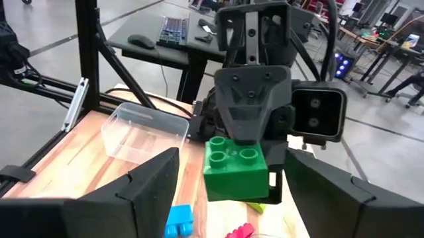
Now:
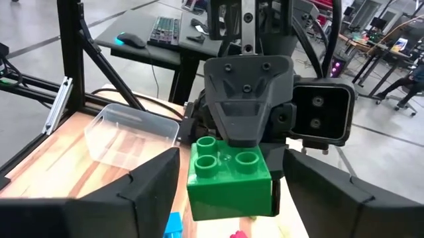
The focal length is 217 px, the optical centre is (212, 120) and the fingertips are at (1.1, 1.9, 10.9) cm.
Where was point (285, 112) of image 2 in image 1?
[285, 113]
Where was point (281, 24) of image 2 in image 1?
[281, 37]
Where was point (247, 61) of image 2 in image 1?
[251, 71]
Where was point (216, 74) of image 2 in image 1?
[225, 82]
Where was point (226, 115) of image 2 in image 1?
[233, 119]
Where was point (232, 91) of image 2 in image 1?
[238, 96]
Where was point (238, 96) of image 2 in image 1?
[244, 100]
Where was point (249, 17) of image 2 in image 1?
[253, 32]
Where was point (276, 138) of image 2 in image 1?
[278, 135]
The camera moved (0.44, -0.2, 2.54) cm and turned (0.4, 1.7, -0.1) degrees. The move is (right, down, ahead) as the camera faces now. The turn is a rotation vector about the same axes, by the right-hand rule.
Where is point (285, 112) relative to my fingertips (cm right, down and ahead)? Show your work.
In image 1: (285, 113)
Lens distortion: small
With the camera's turn undone = (285, 113) rotated by (-0.4, -1.7, 0.1) degrees = (278, 115)
Parallax in x = 278 - 285 = -7 px, too small to triangulate
Depth ≈ 16.7 cm
Right of the camera = (x - centre x) * depth / focal length = (285 - 212) * 16.7 / 217 = 5.6 cm
Down from the camera = (y - centre y) * depth / focal length = (112 - 120) * 16.7 / 217 = -0.6 cm
From the fingertips = (right, down, depth) - fingertips = (5.6, -0.6, 16.7) - (1.1, 1.9, 10.9) = (4.5, -2.5, 5.8) cm
Would closing now pinch that exact spot? no
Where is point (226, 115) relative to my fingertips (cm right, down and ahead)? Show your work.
In image 1: (233, 119)
Lens distortion: small
With the camera's turn undone = (233, 119) rotated by (-0.4, -1.7, 0.1) degrees = (227, 121)
Parallax in y = 121 - 115 = 6 px, too small to triangulate
Depth ≈ 11.3 cm
Right of the camera = (x - centre x) * depth / focal length = (226 - 212) * 11.3 / 217 = 0.7 cm
Down from the camera = (y - centre y) * depth / focal length = (115 - 120) * 11.3 / 217 = -0.3 cm
From the fingertips = (right, down, depth) - fingertips = (0.7, -0.3, 11.3) - (1.1, 1.9, 10.9) = (-0.4, -2.2, 0.4) cm
Would closing now pinch that exact spot? no
